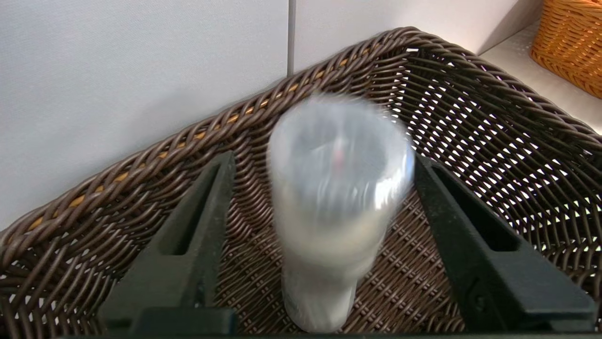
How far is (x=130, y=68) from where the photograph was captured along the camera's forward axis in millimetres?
124

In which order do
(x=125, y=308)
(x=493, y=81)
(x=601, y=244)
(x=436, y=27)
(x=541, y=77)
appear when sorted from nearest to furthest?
(x=125, y=308)
(x=601, y=244)
(x=493, y=81)
(x=436, y=27)
(x=541, y=77)

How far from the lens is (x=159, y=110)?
144 millimetres

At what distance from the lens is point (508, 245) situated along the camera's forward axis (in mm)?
79

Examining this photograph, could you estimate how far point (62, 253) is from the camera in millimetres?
135

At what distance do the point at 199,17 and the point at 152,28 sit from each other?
0.020 m

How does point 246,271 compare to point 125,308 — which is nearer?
point 125,308

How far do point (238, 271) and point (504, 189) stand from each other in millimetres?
202

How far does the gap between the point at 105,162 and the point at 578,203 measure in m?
0.269

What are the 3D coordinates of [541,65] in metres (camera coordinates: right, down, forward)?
(0.304, -0.134, 0.378)

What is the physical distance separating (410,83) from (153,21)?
185 mm

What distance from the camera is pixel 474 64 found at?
0.203 meters

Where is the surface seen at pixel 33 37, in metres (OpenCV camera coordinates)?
(-0.088, -0.044, 0.099)

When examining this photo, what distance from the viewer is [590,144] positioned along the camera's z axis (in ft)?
0.570

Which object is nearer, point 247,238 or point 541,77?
point 247,238

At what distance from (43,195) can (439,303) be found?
239mm

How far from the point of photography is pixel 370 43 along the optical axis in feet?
0.676

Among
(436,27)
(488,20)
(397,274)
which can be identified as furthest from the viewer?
(488,20)

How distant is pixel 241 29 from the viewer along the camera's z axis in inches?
5.64

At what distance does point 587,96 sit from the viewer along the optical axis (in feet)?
1.153

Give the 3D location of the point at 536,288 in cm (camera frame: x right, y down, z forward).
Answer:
(5.1, 2.5, 6.5)

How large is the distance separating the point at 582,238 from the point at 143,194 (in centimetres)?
24.7

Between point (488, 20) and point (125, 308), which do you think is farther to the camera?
point (488, 20)
